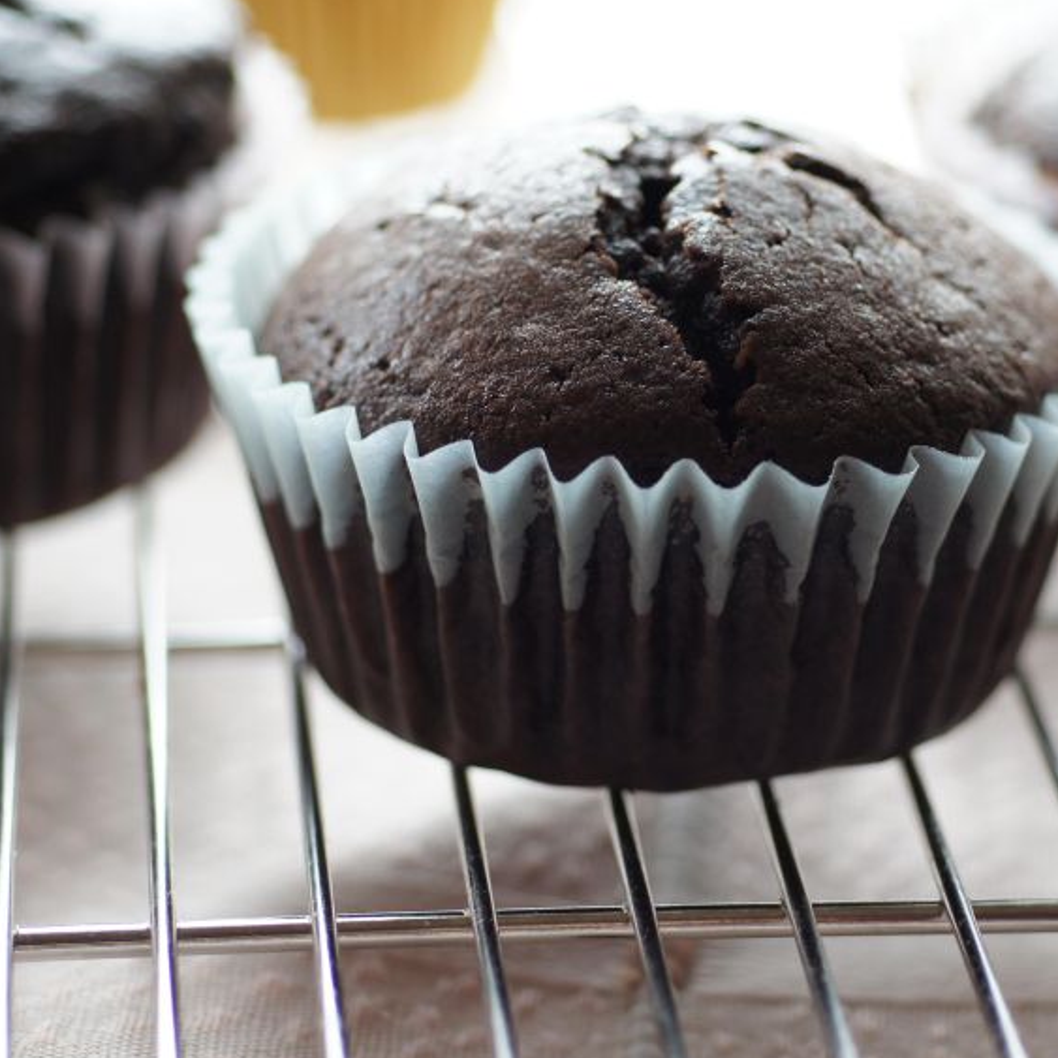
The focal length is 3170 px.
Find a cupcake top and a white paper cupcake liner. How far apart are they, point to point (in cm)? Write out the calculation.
Cupcake top: pixel (669, 301), depth ≈ 24.0 cm
White paper cupcake liner: pixel (641, 560), depth ≈ 23.3 cm
Offset across the image ≈ 1.9 cm
Depth offset = 24.0 - 23.3 = 0.7 cm
Distance = √(offset across the image² + depth offset²) = √(1.9² + 0.7²) = 2.0 cm
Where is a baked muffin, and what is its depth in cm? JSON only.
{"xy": [660, 442], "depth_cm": 23.3}
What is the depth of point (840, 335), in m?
0.238
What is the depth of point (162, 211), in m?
0.279
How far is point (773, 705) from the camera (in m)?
0.240
